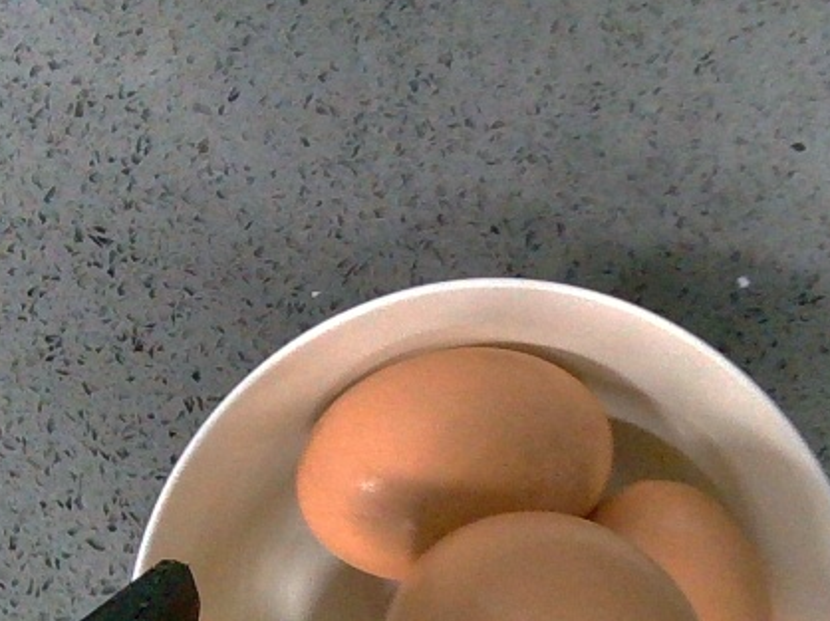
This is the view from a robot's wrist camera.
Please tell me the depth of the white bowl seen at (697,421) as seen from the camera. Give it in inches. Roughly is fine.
5
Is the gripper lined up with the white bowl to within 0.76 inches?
no
